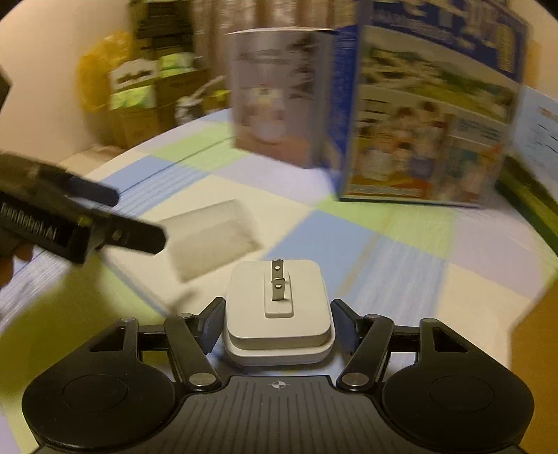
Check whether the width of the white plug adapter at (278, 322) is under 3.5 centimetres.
no
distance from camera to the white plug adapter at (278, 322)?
Looks like 11.9 centimetres.
